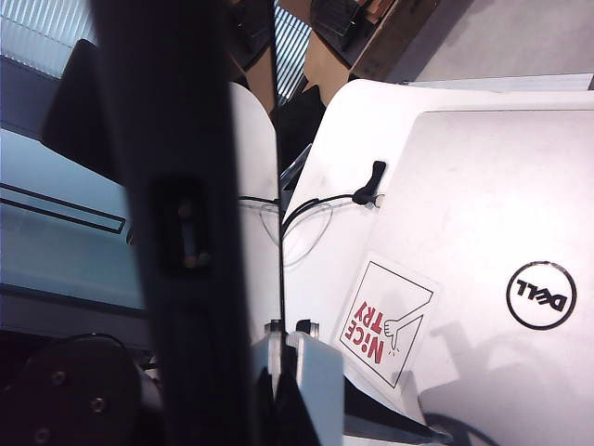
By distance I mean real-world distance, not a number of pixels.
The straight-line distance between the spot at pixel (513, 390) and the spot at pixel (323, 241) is 263 mm.
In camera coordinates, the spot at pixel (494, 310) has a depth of 265 mm.
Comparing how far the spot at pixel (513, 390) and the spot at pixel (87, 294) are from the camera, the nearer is the spot at pixel (513, 390).
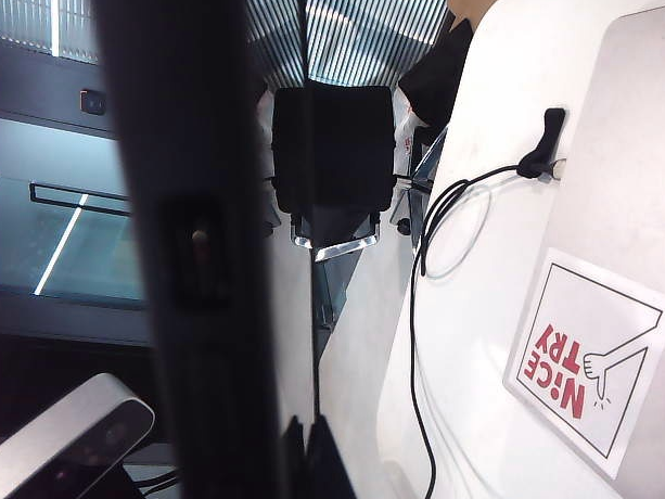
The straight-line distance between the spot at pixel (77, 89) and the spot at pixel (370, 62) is 1316 mm.
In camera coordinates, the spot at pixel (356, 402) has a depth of 2439 mm.
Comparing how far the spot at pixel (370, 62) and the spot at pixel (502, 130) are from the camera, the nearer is the spot at pixel (502, 130).
